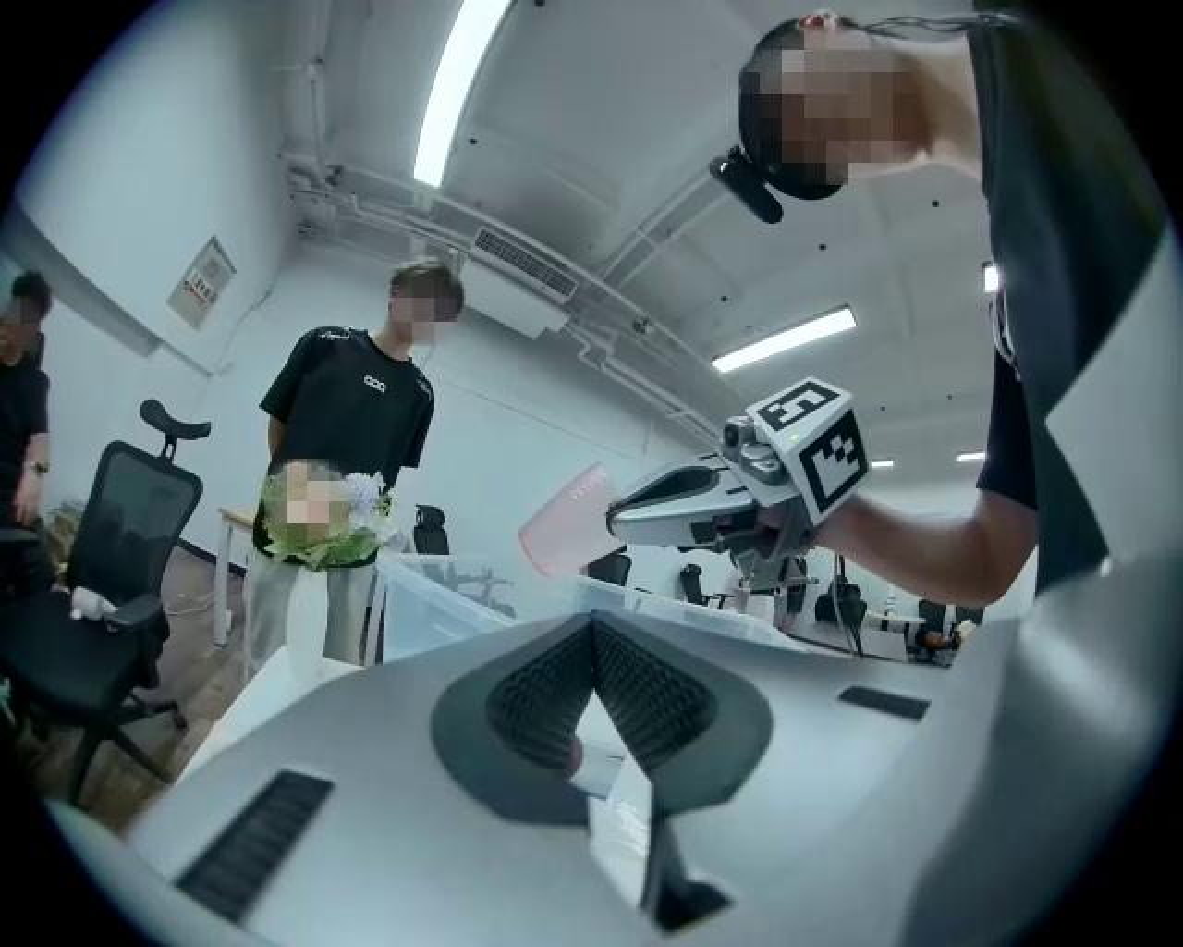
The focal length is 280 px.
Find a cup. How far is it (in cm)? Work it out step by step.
Position in the image: (566, 522)
Opposite edges: (555, 495), (593, 561)
Size in the image = √((593 - 555)² + (561 - 495)²) = 76 px
Physical size ≈ 6.4 cm
Depth = focal length × physical size / size in the image = 280 × 6.4 / 76 = 23.6 cm
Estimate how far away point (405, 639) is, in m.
0.313
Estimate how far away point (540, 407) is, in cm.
285.0
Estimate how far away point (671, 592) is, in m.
3.678
